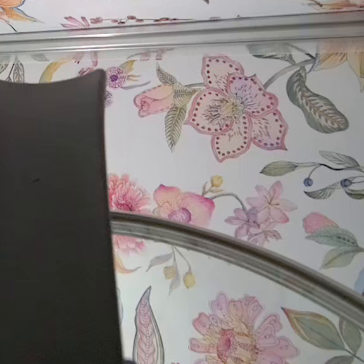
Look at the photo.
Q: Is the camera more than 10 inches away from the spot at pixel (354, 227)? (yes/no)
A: Yes.
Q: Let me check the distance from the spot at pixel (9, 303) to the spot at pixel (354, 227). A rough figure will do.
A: 28 inches.
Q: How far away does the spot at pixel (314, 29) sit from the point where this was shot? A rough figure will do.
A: 28 inches.
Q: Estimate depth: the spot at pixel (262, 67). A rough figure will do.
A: 29 inches.
